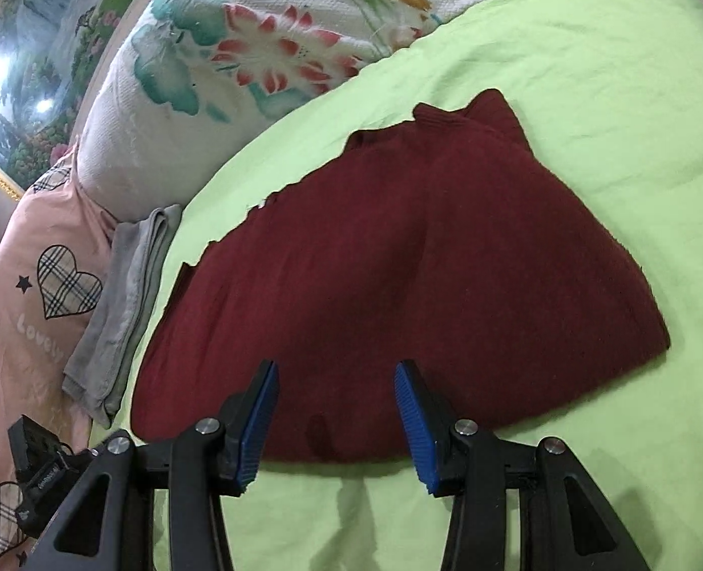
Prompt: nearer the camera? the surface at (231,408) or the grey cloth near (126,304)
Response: The surface at (231,408).

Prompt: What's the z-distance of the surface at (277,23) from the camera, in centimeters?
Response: 32.4 centimeters.

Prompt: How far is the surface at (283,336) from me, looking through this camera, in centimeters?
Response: 17.3 centimeters.

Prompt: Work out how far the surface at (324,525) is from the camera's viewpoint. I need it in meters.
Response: 0.127 meters.

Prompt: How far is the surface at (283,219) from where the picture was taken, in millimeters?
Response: 245 millimeters.

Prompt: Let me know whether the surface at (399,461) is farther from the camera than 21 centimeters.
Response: No.

